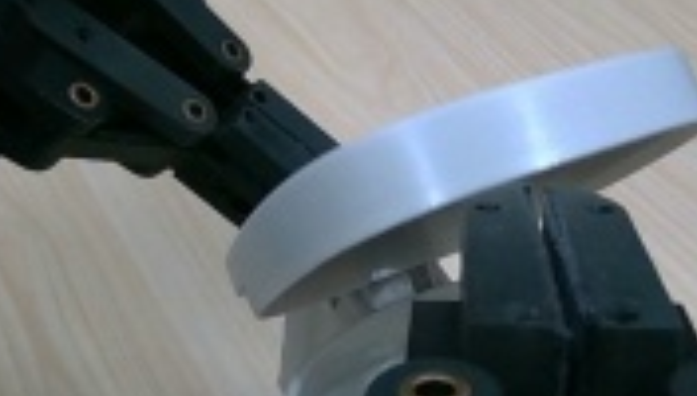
Depth-wise, which is further back, point (631, 9) or point (544, 223)?
A. point (544, 223) B. point (631, 9)

B. point (631, 9)

In this picture, how far from the camera is point (247, 29)?
A. 0.411 m B. 0.226 m

A. 0.411 m

Point (275, 25) — depth?
A. 0.416 m B. 0.616 m C. 0.282 m D. 0.911 m

A. 0.416 m

